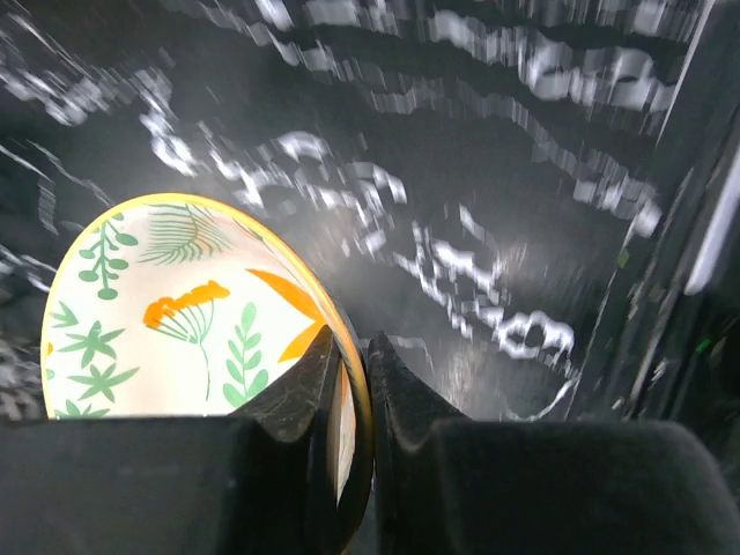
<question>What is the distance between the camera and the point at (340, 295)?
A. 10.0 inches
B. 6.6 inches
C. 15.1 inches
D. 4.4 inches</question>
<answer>A</answer>
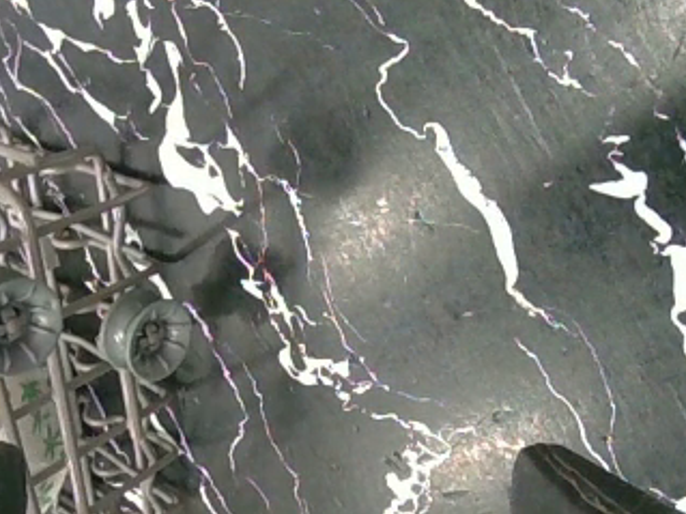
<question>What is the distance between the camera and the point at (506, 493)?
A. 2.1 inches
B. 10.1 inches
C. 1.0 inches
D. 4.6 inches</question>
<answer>B</answer>
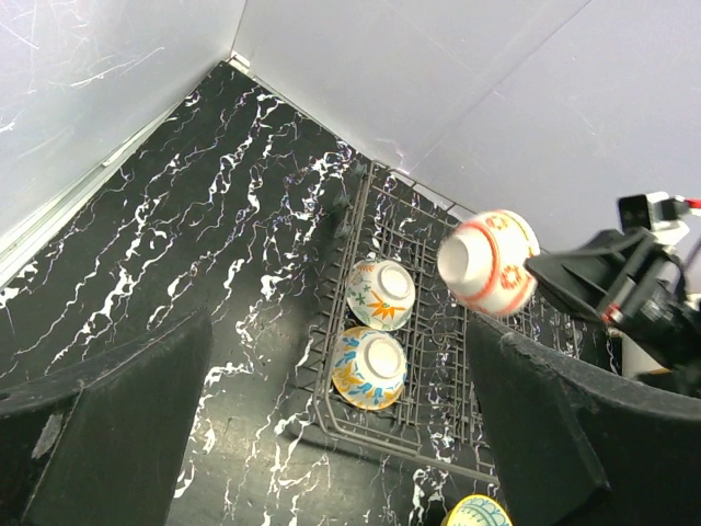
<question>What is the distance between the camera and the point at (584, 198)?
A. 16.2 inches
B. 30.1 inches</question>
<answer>B</answer>
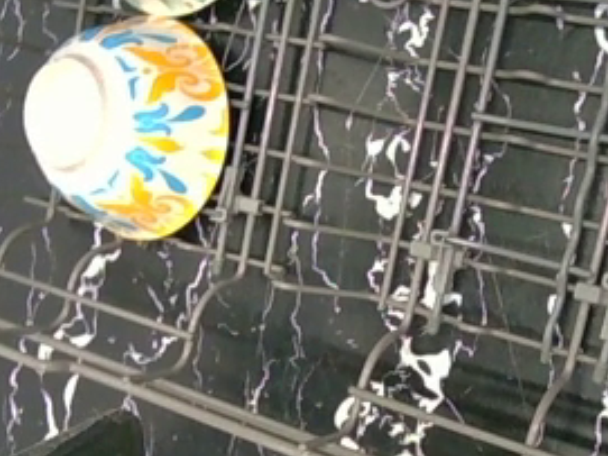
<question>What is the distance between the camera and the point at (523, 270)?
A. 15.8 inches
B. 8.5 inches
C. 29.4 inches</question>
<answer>A</answer>
